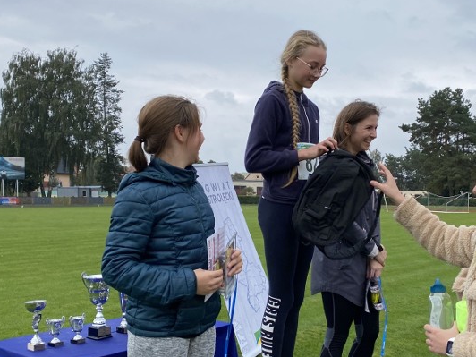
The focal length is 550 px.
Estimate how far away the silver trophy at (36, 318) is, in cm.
336.7
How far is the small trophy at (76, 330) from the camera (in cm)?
338.7
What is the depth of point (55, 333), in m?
3.338
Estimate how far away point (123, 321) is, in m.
3.623
